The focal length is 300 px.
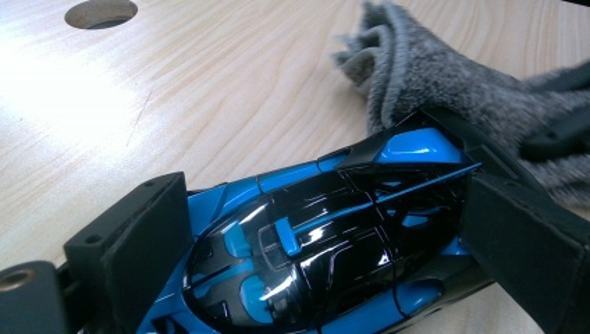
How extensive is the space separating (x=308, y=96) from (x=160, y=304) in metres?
0.13

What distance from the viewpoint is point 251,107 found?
170 mm

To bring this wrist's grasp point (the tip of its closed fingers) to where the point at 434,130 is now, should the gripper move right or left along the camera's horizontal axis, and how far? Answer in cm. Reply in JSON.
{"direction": "right", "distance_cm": 4.4}

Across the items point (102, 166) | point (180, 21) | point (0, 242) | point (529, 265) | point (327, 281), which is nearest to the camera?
point (529, 265)

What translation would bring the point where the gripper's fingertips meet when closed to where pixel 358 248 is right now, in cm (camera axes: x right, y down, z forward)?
(0.9, 1.6, -2.5)

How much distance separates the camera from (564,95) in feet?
0.42

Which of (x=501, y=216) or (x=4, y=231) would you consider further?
(x=4, y=231)

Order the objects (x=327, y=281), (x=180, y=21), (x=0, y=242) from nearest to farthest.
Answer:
(x=327, y=281) → (x=0, y=242) → (x=180, y=21)

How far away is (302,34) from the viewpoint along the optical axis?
0.22 meters

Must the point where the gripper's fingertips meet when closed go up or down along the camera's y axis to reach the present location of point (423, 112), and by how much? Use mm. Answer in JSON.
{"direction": "up", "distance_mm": 31}

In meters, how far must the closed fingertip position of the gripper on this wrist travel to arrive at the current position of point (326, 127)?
0.06

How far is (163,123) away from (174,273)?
10.1cm

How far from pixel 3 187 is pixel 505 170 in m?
0.20

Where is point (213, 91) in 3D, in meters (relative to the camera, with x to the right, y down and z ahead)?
(-0.048, -0.044, 0.176)

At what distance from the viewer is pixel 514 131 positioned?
126mm

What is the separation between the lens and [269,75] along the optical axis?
0.616 feet

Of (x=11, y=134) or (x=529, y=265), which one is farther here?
(x=11, y=134)

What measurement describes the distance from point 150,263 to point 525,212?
83 mm

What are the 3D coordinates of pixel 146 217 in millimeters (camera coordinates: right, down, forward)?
(-34, 12, 69)

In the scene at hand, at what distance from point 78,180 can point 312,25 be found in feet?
0.60

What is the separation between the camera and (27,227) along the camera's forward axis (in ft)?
0.40

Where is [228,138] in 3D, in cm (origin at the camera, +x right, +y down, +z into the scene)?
(-3.4, -1.5, 15.5)

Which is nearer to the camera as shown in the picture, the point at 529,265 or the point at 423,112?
the point at 529,265

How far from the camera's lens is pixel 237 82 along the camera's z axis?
18.2cm

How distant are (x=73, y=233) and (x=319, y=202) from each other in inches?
3.97

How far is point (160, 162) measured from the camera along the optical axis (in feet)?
0.47

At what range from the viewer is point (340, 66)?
18.0 centimetres
